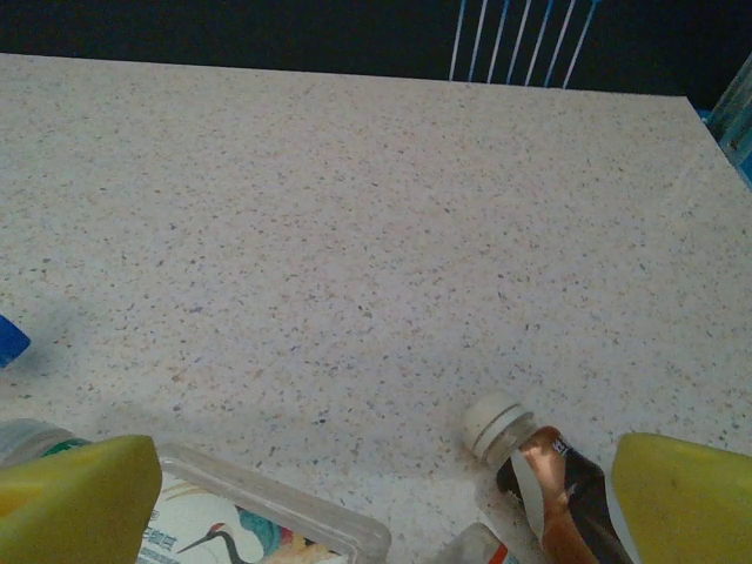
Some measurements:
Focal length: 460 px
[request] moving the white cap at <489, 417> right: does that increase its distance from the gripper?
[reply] Yes
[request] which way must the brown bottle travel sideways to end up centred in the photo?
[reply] left
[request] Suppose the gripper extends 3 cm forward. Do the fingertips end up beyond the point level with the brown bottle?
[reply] No
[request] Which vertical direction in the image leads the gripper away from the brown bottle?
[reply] up
